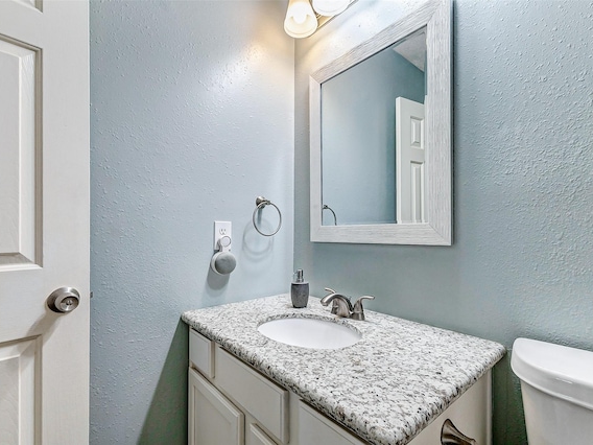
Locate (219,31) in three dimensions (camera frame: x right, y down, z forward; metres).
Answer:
(-0.32, -0.79, 1.19)

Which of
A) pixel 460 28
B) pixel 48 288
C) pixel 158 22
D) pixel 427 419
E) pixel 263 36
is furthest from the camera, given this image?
pixel 263 36

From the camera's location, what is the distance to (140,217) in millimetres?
1009

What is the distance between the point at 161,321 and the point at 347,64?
1.24m

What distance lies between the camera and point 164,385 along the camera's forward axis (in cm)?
106

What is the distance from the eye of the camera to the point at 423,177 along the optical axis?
3.01 ft

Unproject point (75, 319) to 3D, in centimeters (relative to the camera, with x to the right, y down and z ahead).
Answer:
(-57, 25, 75)

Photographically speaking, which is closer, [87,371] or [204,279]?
[87,371]

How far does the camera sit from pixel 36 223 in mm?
703

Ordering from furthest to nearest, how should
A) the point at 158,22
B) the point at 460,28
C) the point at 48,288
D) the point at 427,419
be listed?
the point at 158,22 > the point at 460,28 > the point at 48,288 > the point at 427,419

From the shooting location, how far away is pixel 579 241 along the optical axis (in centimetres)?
64

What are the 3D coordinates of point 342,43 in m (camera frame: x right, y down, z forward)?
(0.20, -0.76, 1.21)

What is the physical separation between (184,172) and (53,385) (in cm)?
73

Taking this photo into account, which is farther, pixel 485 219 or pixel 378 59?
pixel 378 59

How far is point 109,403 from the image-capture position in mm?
952

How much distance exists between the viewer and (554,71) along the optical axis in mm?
677

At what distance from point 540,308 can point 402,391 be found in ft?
1.45

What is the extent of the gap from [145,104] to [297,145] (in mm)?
675

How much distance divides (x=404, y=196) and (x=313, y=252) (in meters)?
0.51

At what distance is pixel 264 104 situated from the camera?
4.35 ft

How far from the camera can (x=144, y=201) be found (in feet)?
3.34

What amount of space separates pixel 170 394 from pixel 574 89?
1.52 metres

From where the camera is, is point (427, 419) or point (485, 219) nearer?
point (427, 419)
